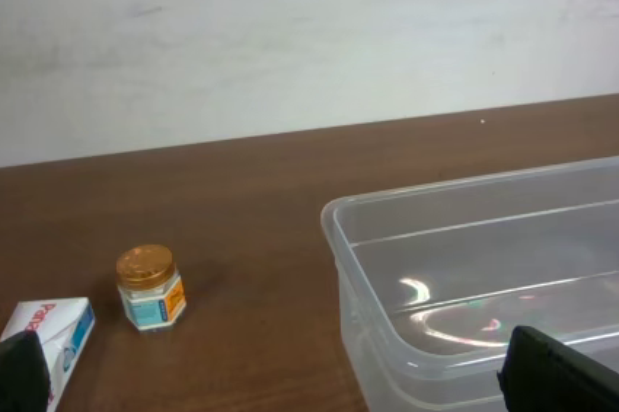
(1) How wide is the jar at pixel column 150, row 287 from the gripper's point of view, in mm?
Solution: A grasp on the jar at pixel column 150, row 287 requires a jaw opening of about 41mm.
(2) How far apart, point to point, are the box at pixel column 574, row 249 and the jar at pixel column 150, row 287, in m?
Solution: The distance of the box at pixel column 574, row 249 from the jar at pixel column 150, row 287 is about 0.298m.
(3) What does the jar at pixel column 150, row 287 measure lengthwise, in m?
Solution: A ruler laid along the jar at pixel column 150, row 287 would read about 0.059m.
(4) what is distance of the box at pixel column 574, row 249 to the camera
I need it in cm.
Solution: The z-distance from the camera to the box at pixel column 574, row 249 is 33.4cm.
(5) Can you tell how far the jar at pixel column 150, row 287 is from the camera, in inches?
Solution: From where the picture was taken, the jar at pixel column 150, row 287 is about 12.5in away.
